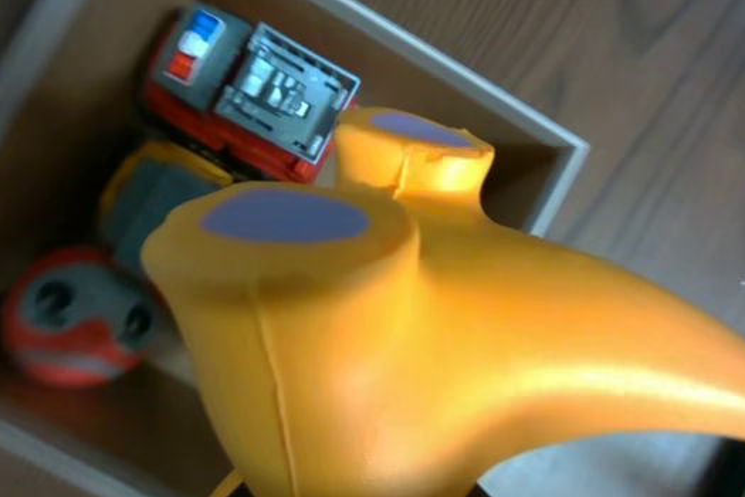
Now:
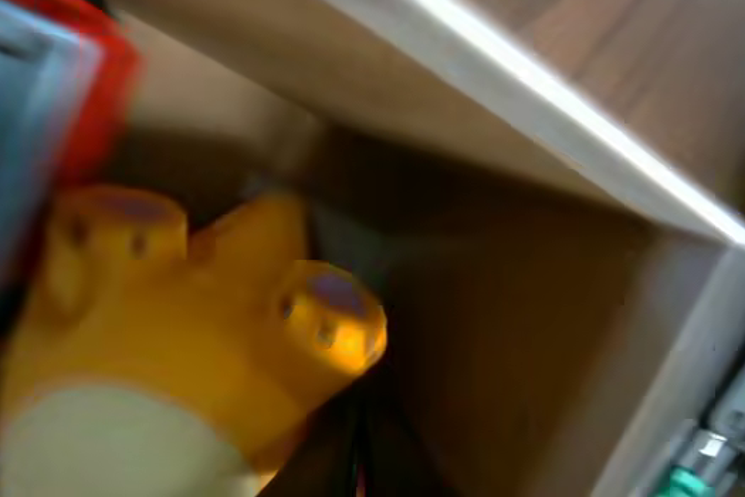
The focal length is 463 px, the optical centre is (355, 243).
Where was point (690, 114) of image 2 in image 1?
out of view
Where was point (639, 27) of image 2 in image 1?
[702, 51]
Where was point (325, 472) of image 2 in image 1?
on the gripper
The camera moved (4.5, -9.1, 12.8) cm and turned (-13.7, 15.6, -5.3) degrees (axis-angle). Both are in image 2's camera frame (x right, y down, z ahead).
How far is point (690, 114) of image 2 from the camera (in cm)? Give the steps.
Same point in image 1: out of view, so can't triangulate
Depth ≈ 17.8 cm
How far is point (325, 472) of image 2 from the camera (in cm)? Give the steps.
Same point in image 1: it moves with the camera, so can't triangulate
Depth ≈ 6.2 cm
